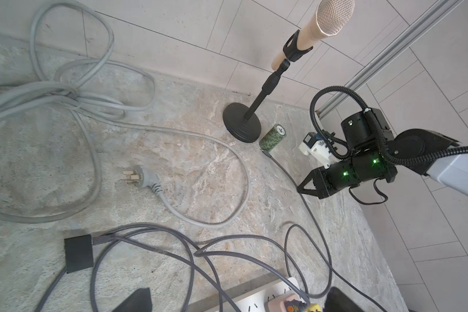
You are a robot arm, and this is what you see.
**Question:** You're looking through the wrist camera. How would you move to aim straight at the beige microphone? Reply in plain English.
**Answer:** 0.138 m right and 0.163 m up, roughly.

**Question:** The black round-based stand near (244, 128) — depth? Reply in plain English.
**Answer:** 0.504 m from the camera.

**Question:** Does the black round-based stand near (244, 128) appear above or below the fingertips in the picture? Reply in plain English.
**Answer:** The black round-based stand near (244, 128) appears above the fingertips in the picture.

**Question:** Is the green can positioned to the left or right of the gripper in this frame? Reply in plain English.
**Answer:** Should be right.

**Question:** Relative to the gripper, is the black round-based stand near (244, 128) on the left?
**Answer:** Nope

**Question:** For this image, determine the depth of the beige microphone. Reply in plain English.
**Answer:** Maybe 0.278 m.

